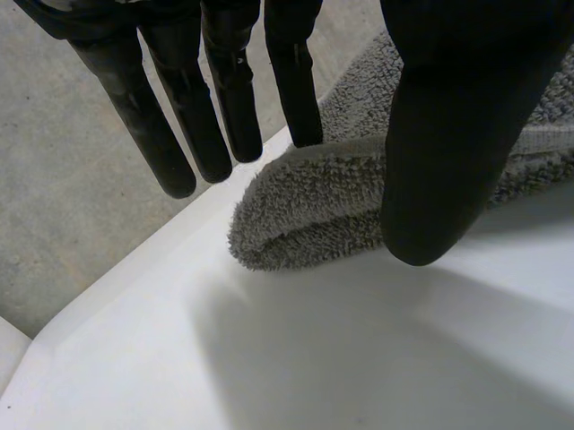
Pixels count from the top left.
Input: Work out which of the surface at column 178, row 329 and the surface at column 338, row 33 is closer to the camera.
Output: The surface at column 178, row 329.
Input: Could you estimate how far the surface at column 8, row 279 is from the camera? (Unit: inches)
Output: Around 16.9 in.
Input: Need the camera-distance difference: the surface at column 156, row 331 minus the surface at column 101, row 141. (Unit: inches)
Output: Around -9.2 in.
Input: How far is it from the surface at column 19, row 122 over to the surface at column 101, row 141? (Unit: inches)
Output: Around 3.5 in.
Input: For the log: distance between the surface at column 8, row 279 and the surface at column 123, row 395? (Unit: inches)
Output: Around 14.1 in.
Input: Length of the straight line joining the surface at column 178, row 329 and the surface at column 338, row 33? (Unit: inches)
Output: Around 21.2 in.
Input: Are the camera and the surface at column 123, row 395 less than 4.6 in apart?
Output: No.
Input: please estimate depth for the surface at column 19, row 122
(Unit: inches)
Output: Around 16.3 in.
